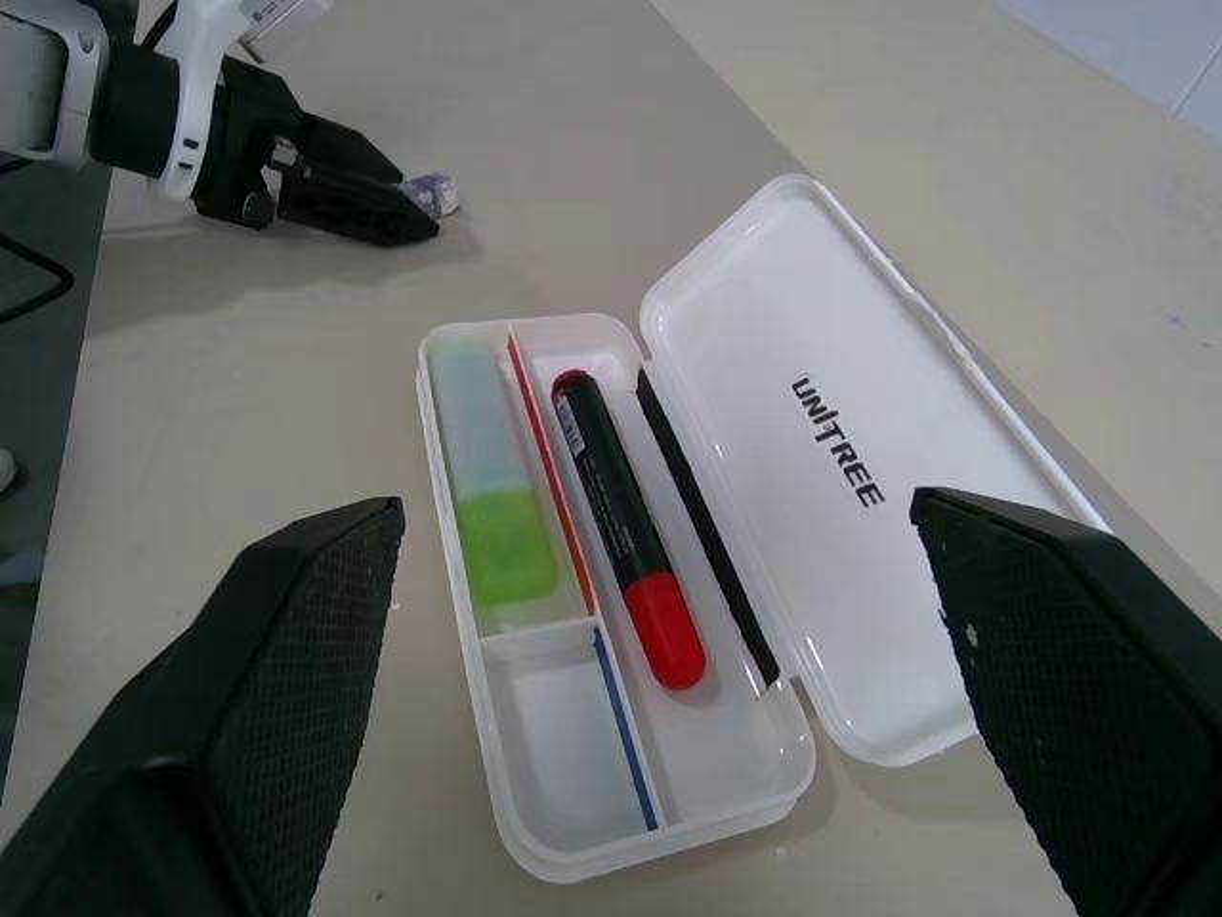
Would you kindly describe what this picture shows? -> An open white pencil case holding a marker and a green and pale item sits on a table between two dark gripper fingers, with another robot gripper at the upper left.
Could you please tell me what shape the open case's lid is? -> Rectangular with rounded corners
The red marker at (623,524): how wide? Reply in plain English. -> To grasp the red marker at (623,524), the gripper must open about 1.7 centimetres.
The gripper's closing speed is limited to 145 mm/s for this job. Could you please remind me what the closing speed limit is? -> 145 mm/s
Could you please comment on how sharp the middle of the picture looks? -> The middle of the picture is reasonably clear, though a little soft.
Distance of the red marker at (623,524) from the lens? Reply in plain English. -> In this image, the depth of the red marker at (623,524) is roughly 24.5 centimetres.
